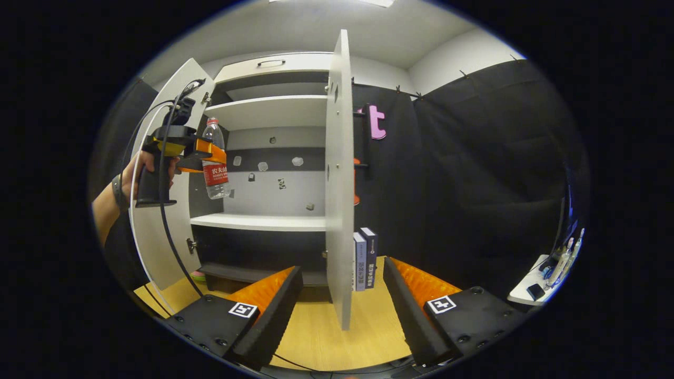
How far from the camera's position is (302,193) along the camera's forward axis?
0.730 m

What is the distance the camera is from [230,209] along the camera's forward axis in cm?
67.7

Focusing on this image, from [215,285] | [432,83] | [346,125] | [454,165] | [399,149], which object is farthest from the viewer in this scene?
[432,83]

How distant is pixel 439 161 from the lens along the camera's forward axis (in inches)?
36.10

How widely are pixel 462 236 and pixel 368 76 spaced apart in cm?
199.2

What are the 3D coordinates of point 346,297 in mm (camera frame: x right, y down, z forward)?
(14, 187, 220)

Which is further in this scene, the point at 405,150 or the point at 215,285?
the point at 405,150

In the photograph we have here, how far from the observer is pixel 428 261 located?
96.9 centimetres

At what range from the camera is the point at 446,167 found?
0.873 metres

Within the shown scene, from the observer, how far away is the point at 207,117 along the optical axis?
432mm

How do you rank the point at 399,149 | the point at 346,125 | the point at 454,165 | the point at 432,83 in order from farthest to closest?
the point at 432,83, the point at 399,149, the point at 454,165, the point at 346,125

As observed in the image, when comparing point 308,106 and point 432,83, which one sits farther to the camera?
point 432,83

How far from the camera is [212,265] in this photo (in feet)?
1.521

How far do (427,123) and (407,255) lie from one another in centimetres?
105.9

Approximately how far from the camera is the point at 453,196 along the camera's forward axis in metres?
0.835

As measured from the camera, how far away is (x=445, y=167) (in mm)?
879

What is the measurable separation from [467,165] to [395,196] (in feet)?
1.665

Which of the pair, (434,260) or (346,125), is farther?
(434,260)

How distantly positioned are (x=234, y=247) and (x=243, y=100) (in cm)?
74.8

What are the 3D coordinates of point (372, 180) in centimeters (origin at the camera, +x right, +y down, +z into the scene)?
(20.7, -8.7, 97.6)

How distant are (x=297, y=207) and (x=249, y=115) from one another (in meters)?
0.490

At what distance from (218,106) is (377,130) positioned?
893mm

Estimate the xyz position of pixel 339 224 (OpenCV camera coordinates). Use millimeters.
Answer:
(3, 49, 232)
